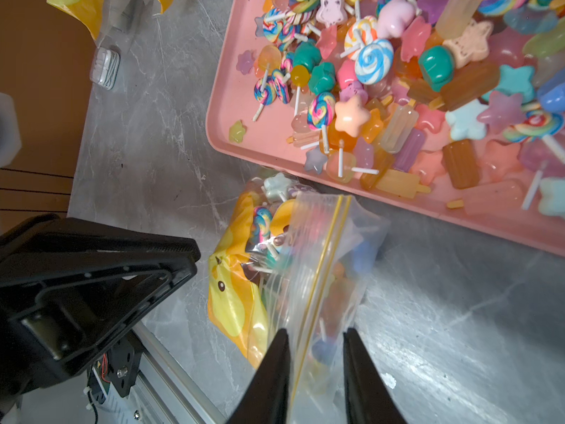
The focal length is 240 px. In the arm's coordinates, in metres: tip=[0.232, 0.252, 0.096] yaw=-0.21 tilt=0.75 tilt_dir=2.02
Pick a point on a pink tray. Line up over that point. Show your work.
Pink tray: pixel (559, 240)
Going straight down, the gripper lands at: (377, 295)
Error right in the picture ≈ 0.094 m
Error up in the picture ≈ 0.038 m
Picture right, in the arm's axes = (cos(yaw), sin(yaw)) = (cos(-0.21), sin(-0.21)) = (0.978, -0.208)
Picture up, in the arm's axes = (-sin(yaw), cos(yaw)) = (0.208, 0.978)
Move = error right · picture right + error up · picture up = 0.094 · (0.978, -0.208) + 0.038 · (0.208, 0.978) = (0.100, 0.018) m
New position = tip + move = (0.232, 0.252) + (0.100, 0.018) = (0.332, 0.270) m
Length of the move = √(0.100² + 0.018²) = 0.102 m
Lined up before the move (within 0.02 m)? 0.102 ≥ 0.02, so no
